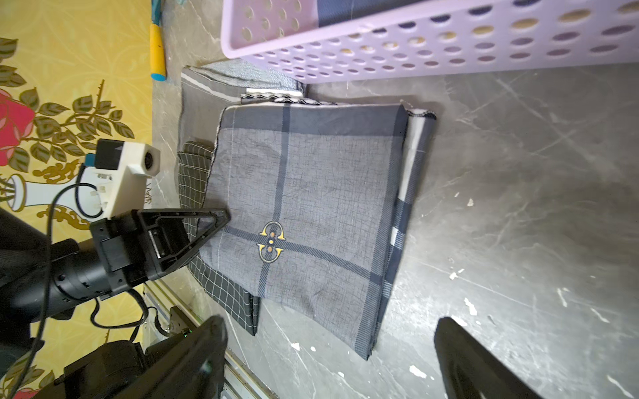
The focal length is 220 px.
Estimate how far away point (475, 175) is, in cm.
15.2
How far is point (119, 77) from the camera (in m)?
0.522
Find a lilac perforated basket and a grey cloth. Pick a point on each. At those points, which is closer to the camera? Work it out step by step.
Lilac perforated basket: pixel (433, 36), depth: about 11.6 cm
Grey cloth: pixel (314, 169), depth: about 21.7 cm
Comparison: 11.6 < 21.7
Closer to the camera: lilac perforated basket
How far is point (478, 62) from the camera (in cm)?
13.6
